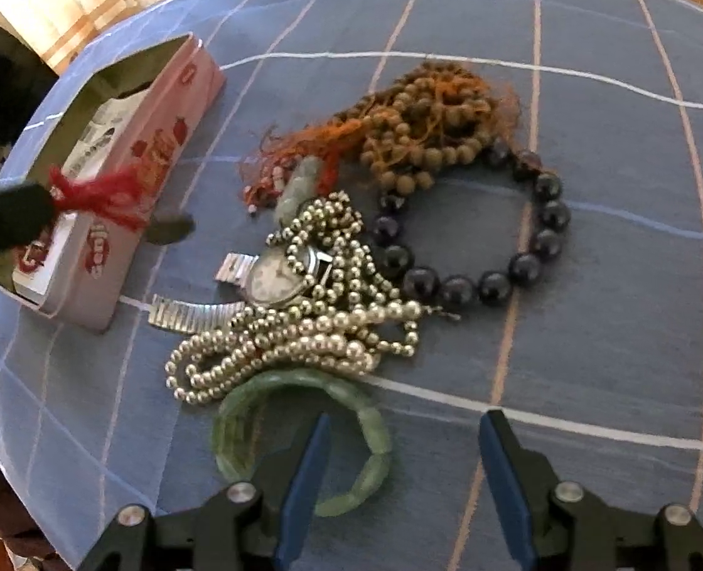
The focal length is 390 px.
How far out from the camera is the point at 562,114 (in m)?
0.16

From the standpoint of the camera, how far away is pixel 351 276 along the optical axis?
0.15 meters

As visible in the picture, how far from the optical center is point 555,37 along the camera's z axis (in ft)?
0.59

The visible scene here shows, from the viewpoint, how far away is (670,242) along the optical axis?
0.401 ft

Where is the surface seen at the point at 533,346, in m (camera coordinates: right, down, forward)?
(0.066, 0.021, 0.128)

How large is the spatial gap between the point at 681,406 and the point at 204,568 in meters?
0.16

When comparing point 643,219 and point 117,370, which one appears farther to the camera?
point 117,370

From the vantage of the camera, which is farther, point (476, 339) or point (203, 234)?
point (203, 234)

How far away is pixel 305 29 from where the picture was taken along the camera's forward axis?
0.24 meters

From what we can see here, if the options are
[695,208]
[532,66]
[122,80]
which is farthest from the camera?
[122,80]

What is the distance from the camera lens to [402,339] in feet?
0.47

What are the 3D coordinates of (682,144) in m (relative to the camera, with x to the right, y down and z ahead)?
(0.167, -0.081, 0.134)

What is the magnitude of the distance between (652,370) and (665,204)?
0.08 metres

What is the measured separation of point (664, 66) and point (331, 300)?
0.821 feet

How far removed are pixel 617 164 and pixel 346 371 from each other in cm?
15.3

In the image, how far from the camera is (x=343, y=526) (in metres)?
0.12

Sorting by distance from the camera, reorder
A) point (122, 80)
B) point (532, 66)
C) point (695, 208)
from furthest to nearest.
1. point (122, 80)
2. point (532, 66)
3. point (695, 208)

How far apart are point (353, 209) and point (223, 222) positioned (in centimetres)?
6.9

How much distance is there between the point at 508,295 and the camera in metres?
0.13

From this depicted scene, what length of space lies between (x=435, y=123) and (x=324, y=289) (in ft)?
0.27

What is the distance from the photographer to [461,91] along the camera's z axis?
155 millimetres

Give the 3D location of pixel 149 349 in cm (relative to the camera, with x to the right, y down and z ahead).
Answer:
(-10.4, 3.0, 17.5)
